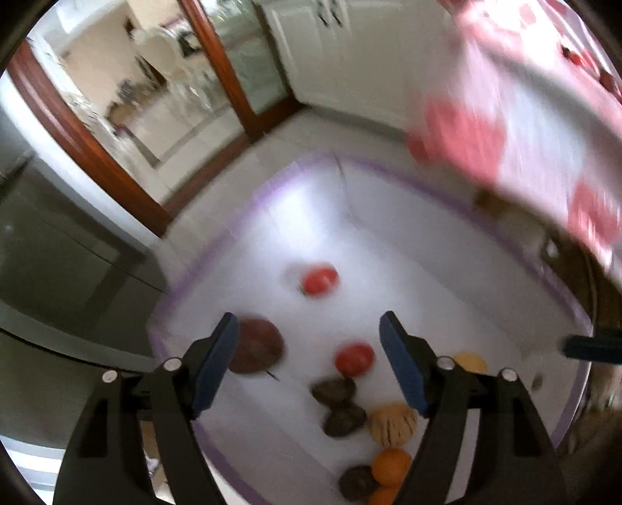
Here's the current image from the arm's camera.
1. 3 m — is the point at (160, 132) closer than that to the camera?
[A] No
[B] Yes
B
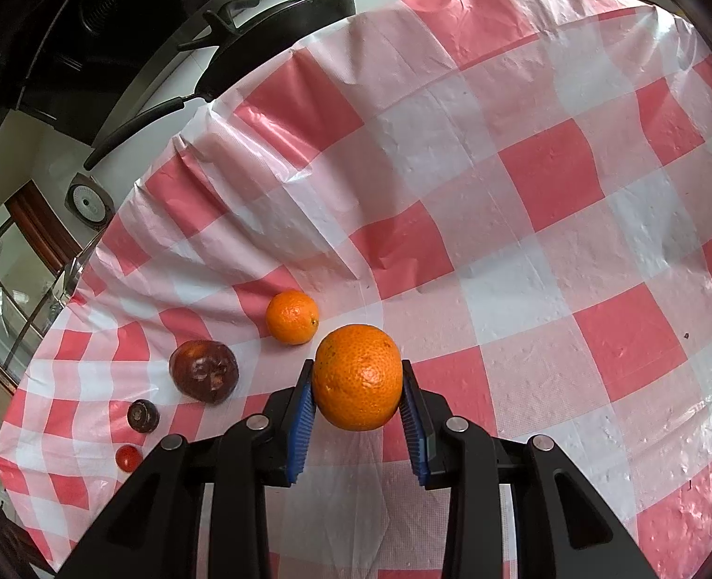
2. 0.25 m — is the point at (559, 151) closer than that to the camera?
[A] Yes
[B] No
A
